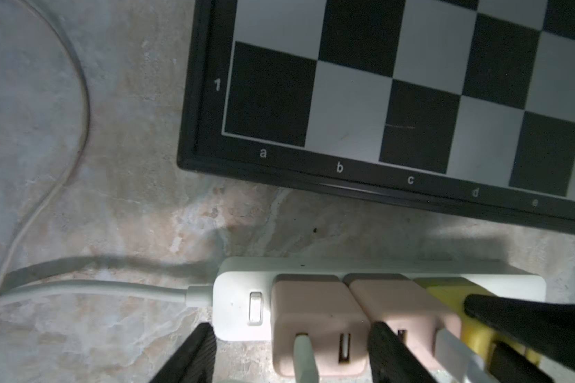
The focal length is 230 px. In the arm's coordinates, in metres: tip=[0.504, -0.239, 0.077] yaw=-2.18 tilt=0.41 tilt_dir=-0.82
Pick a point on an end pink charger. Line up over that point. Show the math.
End pink charger: at (317, 314)
Spot straight below the gripper: (289, 333)
Error right in the picture: about 0.011 m
Error up in the picture: about 0.007 m
Picture right, in the arm's axes = (cos(yaw), sin(yaw)) = (cos(-2.18), sin(-2.18)) = (-0.572, -0.820)
Picture up, in the arm's axes = (-sin(yaw), cos(yaw)) = (0.820, -0.572)
Move = error right * picture right + error up * picture up = 0.011 * (-0.572, -0.820) + 0.007 * (0.820, -0.572) = (-0.001, -0.013) m
Target = tip + move = (0.504, -0.239) + (-0.001, -0.013) = (0.503, -0.252) m
Length of the move = sqrt((-0.001)^2 + (-0.013)^2) = 0.013 m
Lined up before the move (within 0.02 m)? 0.013 < 0.02, so yes
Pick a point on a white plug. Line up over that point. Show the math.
White plug: at (304, 361)
Spot straight below the gripper: (289, 333)
Error right in the picture: about 0.004 m
Error up in the picture: about -0.002 m
Picture right, in the arm's axes = (cos(yaw), sin(yaw)) = (cos(-2.18), sin(-2.18)) = (-0.572, -0.820)
Picture up, in the arm's axes = (-sin(yaw), cos(yaw)) = (0.820, -0.572)
Move = error right * picture right + error up * picture up = 0.004 * (-0.572, -0.820) + (-0.002) * (0.820, -0.572) = (-0.004, -0.002) m
Target = tip + move = (0.504, -0.239) + (-0.004, -0.002) = (0.500, -0.241) m
Length of the move = sqrt((-0.004)^2 + (-0.002)^2) = 0.004 m
Lined up before the move (within 0.02 m)? 0.004 < 0.02, so yes
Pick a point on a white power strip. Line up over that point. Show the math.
White power strip: at (234, 307)
Spot straight below the gripper: (289, 333)
Error right in the picture: about -0.028 m
Error up in the picture: about -0.006 m (measured parallel to the ground, though from here the point appears above the landing spot)
Picture right, in the arm's axes = (cos(yaw), sin(yaw)) = (cos(-2.18), sin(-2.18)) = (-0.572, -0.820)
Picture up, in the arm's axes = (-sin(yaw), cos(yaw)) = (0.820, -0.572)
Move = error right * picture right + error up * picture up = -0.028 * (-0.572, -0.820) + (-0.006) * (0.820, -0.572) = (0.011, 0.026) m
Target = tip + move = (0.504, -0.239) + (0.011, 0.026) = (0.515, -0.213) m
Length of the move = sqrt(0.011^2 + 0.026^2) = 0.028 m
Lined up before the move (within 0.02 m)? 0.028 >= 0.02, so no
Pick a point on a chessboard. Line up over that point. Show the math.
Chessboard: at (428, 81)
Spot straight below the gripper: (289, 333)
Error right in the picture: about 0.075 m
Error up in the picture: about 0.107 m
Picture right, in the arm's axes = (cos(yaw), sin(yaw)) = (cos(-2.18), sin(-2.18)) = (-0.572, -0.820)
Picture up, in the arm's axes = (-sin(yaw), cos(yaw)) = (0.820, -0.572)
Move = error right * picture right + error up * picture up = 0.075 * (-0.572, -0.820) + 0.107 * (0.820, -0.572) = (0.045, -0.123) m
Target = tip + move = (0.504, -0.239) + (0.045, -0.123) = (0.549, -0.362) m
Length of the move = sqrt(0.045^2 + (-0.123)^2) = 0.131 m
Lined up before the move (within 0.02 m)? 0.131 >= 0.02, so no
